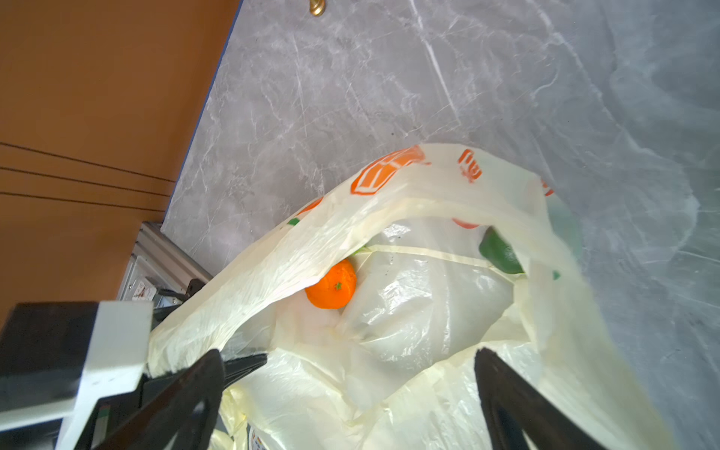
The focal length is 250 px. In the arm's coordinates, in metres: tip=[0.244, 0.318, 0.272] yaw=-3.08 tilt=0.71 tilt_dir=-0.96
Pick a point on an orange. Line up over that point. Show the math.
Orange: at (328, 294)
Going straight down, the gripper lands at: (431, 282)
Gap right in the image ≈ -0.123 m
Gap up in the image ≈ -0.013 m
Image right, in the arm's axes = (cos(yaw), sin(yaw)) = (cos(-3.08), sin(-3.08)) = (-0.998, -0.062)
Image up, in the arm's axes = (-sin(yaw), cos(yaw)) = (0.062, -0.998)
Move = gap right × image right + gap up × image up = -0.123 × (-0.998, -0.062) + (-0.013) × (0.062, -0.998) = (0.122, 0.021) m
New position = tip + move = (0.244, 0.318) + (0.122, 0.021) = (0.366, 0.339) m
Distance to move = √(0.122² + 0.021²) = 0.124 m
Lined up already (within 0.02 m)? 0.124 ≥ 0.02, so no
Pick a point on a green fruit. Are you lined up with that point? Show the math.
Green fruit: at (496, 250)
Going straight down, the gripper lands at: (431, 282)
Gap right in the image ≈ 0.074 m
Gap up in the image ≈ 0.037 m
Image right, in the arm's axes = (cos(yaw), sin(yaw)) = (cos(-3.08), sin(-3.08)) = (-0.998, -0.062)
Image up, in the arm's axes = (-sin(yaw), cos(yaw)) = (0.062, -0.998)
Move = gap right × image right + gap up × image up = 0.074 × (-0.998, -0.062) + 0.037 × (0.062, -0.998) = (-0.072, -0.042) m
New position = tip + move = (0.244, 0.318) + (-0.072, -0.042) = (0.172, 0.276) m
Distance to move = √((-0.072)² + (-0.042)²) = 0.083 m
Lined up (within 0.02 m)? 0.083 ≥ 0.02, so no
